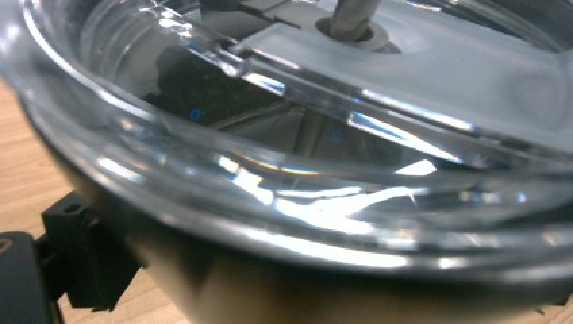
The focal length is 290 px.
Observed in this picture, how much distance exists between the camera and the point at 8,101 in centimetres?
31.0

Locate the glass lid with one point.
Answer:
[325,122]

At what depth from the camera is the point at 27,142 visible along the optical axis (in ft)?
0.896

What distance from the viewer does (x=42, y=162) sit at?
25.8 centimetres

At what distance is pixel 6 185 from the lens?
23.9 centimetres

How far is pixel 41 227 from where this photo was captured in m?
0.216
